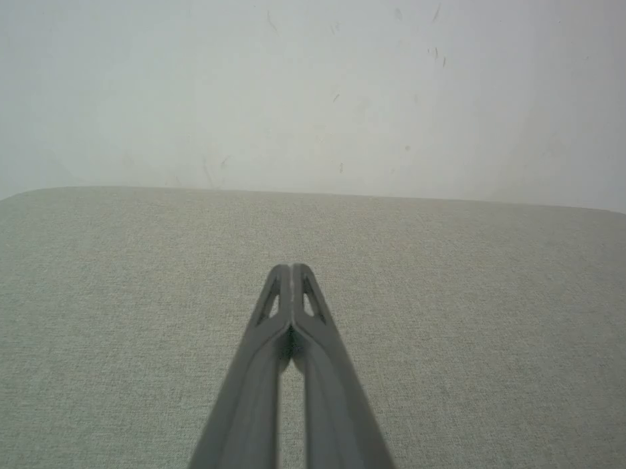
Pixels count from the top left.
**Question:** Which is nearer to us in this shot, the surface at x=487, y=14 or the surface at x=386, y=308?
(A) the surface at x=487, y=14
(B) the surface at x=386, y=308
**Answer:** (B) the surface at x=386, y=308

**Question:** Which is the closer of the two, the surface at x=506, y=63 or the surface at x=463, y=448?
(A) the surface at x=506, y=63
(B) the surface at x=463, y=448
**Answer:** (B) the surface at x=463, y=448

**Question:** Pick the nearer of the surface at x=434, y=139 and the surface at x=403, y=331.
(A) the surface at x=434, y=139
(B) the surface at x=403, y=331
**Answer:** (B) the surface at x=403, y=331

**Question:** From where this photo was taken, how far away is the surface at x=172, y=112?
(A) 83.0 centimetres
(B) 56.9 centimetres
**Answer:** (B) 56.9 centimetres

